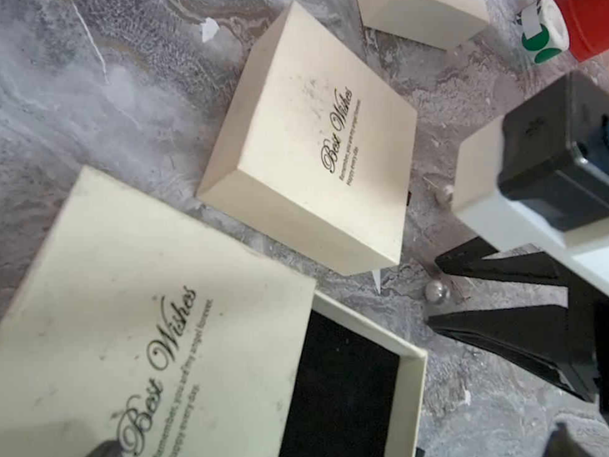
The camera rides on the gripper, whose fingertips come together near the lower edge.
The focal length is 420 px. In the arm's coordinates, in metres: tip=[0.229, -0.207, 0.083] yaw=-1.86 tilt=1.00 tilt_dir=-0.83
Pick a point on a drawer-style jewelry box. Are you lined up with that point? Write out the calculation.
Drawer-style jewelry box: at (132, 351)
Where the gripper would land if lowered straight down: (259, 437)
Gap right in the image ~ -0.038 m
Gap up in the image ~ 0.021 m
Image right, in the arm's axes = (cos(yaw), sin(yaw)) = (cos(-1.86), sin(-1.86)) = (-0.285, -0.958)
Image up, in the arm's axes = (-sin(yaw), cos(yaw)) = (0.958, -0.285)
Move = gap right * image right + gap up * image up = -0.038 * (-0.285, -0.958) + 0.021 * (0.958, -0.285) = (0.031, 0.030) m
Goal = tip + move = (0.229, -0.207) + (0.031, 0.030) = (0.260, -0.177) m
Length of the move = sqrt(0.031**2 + 0.030**2) = 0.043 m
Lined up (within 0.02 m)? 0.043 >= 0.02, so no
